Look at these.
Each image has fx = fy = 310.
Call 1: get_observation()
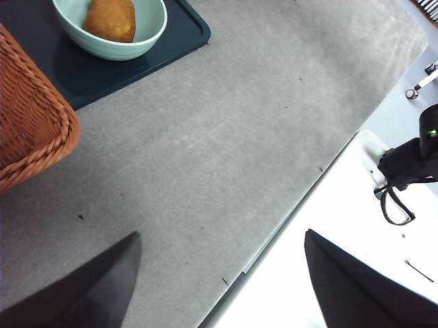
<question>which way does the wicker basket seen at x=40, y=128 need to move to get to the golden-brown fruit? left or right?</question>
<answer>right</answer>
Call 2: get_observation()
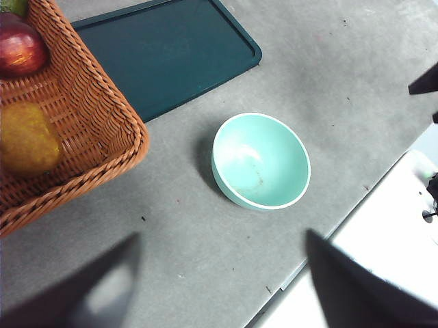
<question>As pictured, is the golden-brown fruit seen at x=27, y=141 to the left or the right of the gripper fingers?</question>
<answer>left</answer>
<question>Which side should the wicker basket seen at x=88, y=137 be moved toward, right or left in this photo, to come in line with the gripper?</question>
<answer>right</answer>
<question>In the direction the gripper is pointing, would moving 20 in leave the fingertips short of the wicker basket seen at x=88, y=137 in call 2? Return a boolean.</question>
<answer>false</answer>
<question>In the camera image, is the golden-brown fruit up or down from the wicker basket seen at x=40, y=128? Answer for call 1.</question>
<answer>up</answer>
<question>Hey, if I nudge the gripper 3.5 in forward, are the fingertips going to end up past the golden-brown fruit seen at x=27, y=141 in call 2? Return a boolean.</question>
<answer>false</answer>
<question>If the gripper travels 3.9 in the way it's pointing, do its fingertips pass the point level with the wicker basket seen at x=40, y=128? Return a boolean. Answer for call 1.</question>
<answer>false</answer>
